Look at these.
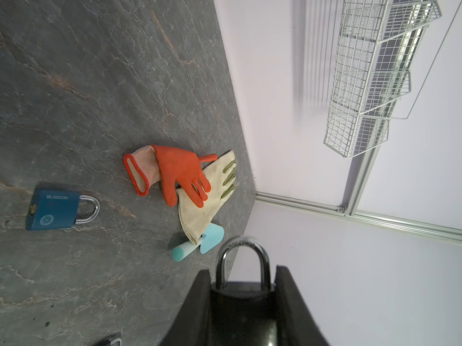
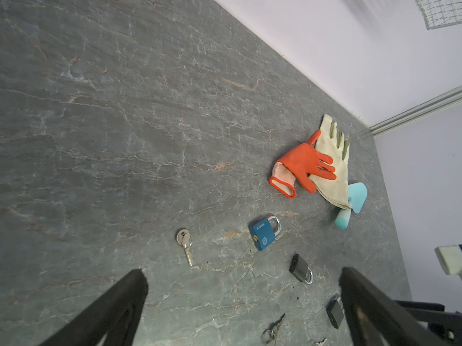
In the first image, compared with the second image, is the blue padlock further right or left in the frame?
Left.
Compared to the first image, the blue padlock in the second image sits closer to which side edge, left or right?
Right.
